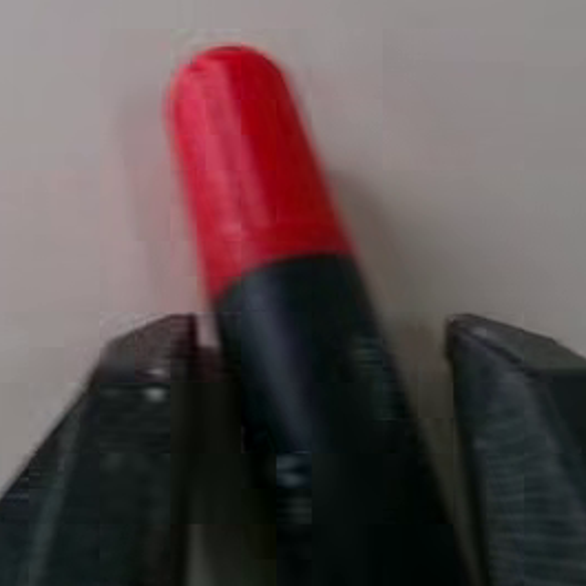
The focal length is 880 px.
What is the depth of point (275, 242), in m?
0.104
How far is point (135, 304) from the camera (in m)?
0.103
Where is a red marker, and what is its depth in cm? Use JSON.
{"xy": [377, 580], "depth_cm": 8.0}
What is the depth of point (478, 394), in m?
0.091
